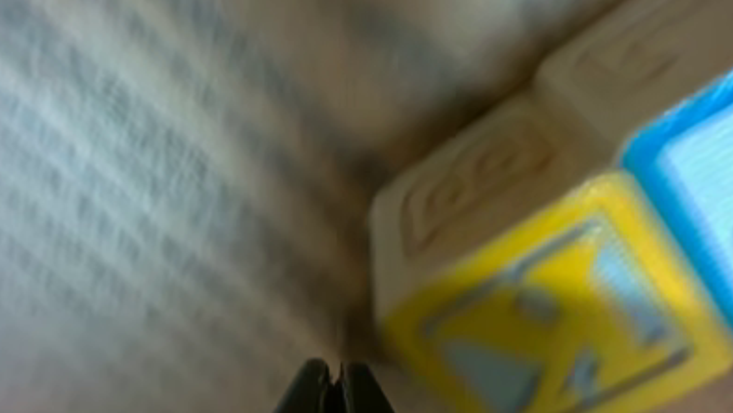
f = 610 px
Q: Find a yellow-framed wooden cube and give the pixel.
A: column 559, row 333
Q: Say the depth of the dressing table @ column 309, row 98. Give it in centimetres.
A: Not in the image
